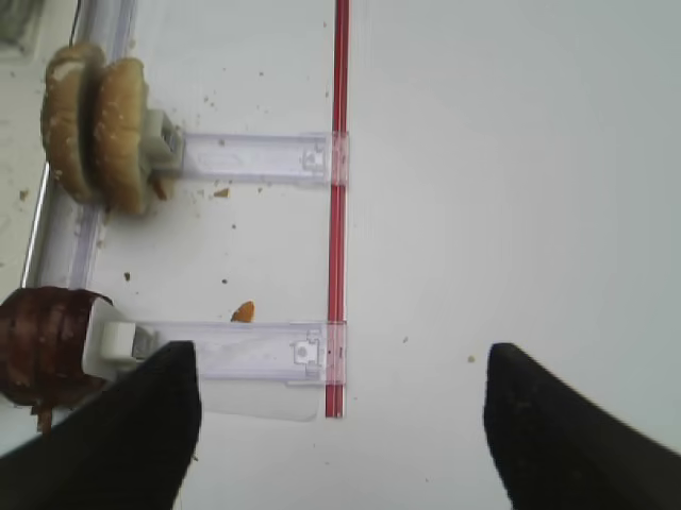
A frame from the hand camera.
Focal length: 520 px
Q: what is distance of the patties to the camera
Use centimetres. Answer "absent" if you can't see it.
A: 25.6 cm
